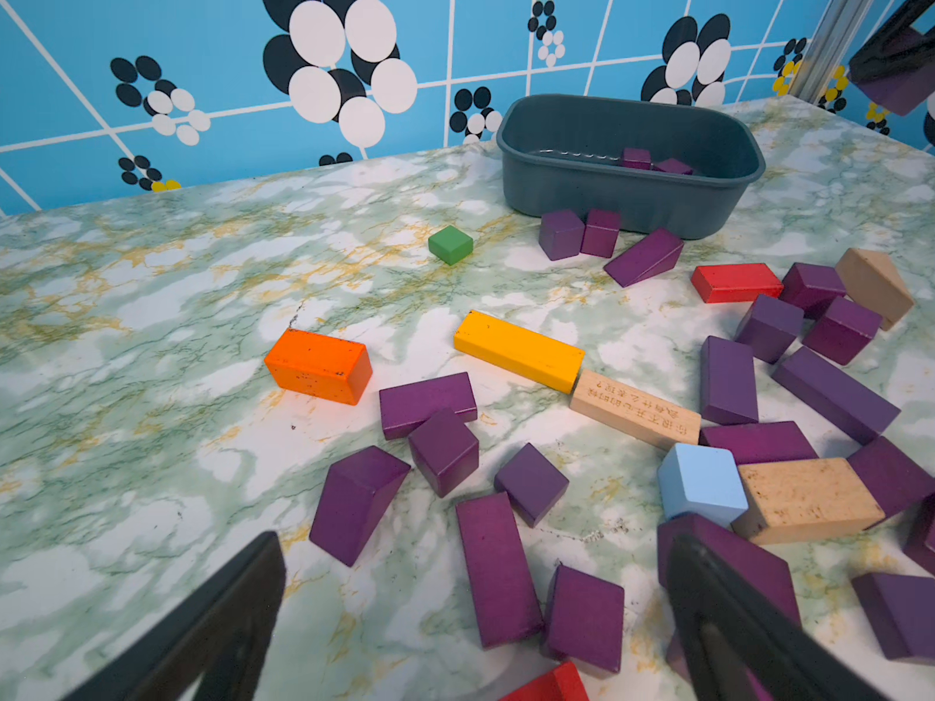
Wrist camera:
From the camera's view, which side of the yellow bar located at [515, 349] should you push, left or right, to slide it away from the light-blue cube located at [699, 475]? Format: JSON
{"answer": "right"}
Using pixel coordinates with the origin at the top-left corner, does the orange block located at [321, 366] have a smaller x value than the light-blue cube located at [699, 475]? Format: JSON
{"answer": "yes"}
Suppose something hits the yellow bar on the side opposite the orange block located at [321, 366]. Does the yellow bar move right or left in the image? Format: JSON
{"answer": "left"}
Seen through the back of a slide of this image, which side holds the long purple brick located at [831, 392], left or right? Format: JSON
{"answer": "left"}
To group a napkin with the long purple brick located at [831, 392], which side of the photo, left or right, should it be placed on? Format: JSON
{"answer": "right"}
